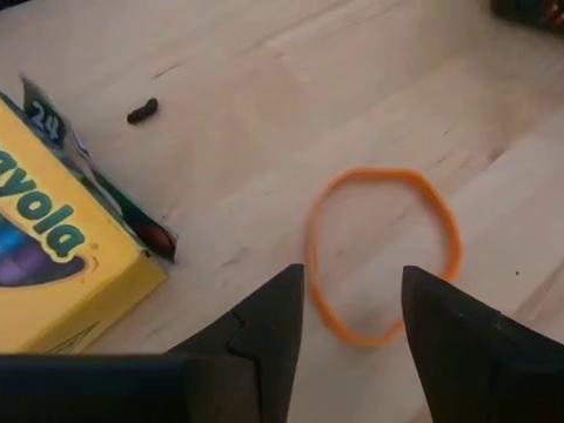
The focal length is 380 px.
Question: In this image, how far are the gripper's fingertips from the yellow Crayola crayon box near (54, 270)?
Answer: 3.0 inches

